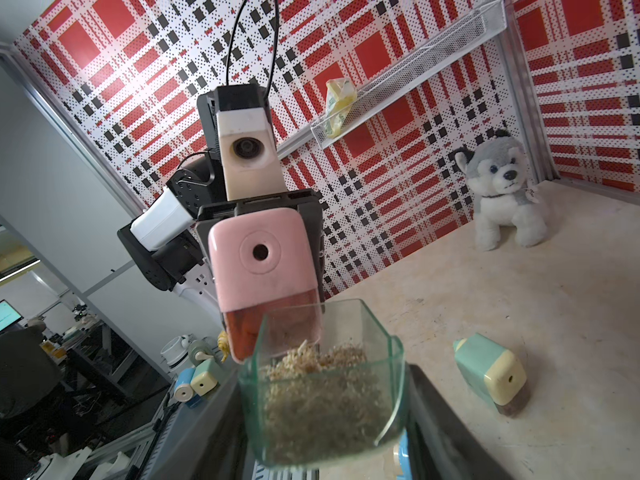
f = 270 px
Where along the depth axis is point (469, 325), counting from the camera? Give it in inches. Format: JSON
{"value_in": 19.8}
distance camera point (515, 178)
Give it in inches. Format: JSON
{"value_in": 20.2}
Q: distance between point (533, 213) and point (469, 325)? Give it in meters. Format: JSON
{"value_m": 0.261}
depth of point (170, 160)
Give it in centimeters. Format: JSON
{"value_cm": 72.5}
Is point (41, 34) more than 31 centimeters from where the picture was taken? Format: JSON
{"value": true}
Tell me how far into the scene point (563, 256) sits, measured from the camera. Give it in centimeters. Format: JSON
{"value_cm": 50.4}
